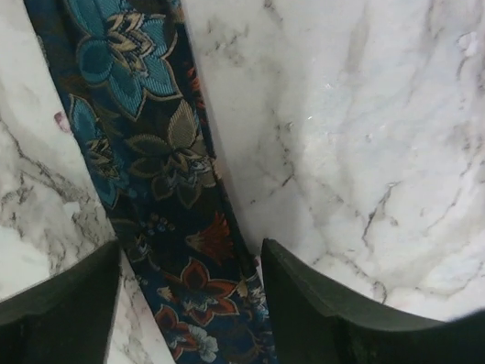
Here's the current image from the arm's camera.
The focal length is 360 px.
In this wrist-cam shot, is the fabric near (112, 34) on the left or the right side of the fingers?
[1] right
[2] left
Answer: [2]
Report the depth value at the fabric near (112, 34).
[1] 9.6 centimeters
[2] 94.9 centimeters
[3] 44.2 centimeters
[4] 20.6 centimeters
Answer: [1]
